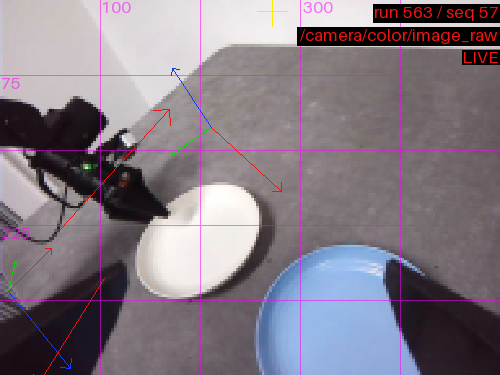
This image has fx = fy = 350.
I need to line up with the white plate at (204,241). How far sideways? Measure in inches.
left by 3.1 inches
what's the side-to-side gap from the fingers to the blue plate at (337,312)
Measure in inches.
right by 3.6 inches
